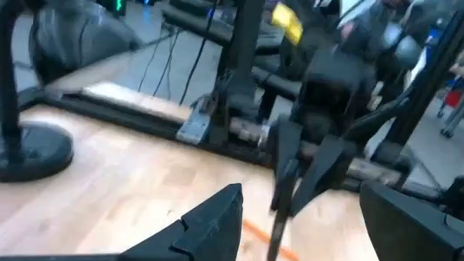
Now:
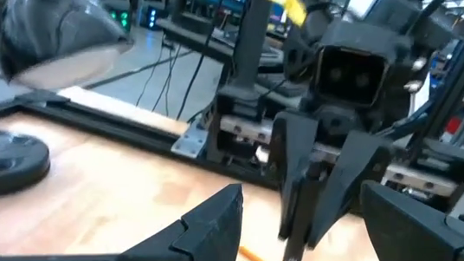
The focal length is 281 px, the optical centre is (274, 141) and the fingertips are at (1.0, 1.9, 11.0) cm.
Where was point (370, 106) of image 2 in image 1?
[342, 116]
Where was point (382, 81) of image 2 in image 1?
[349, 101]
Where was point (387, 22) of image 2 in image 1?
[363, 48]
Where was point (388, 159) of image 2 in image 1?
[349, 159]
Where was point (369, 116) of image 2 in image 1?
[341, 123]
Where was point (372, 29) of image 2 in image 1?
[345, 62]
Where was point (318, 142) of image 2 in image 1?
[303, 140]
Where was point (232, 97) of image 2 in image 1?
[239, 108]
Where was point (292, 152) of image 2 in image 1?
[282, 151]
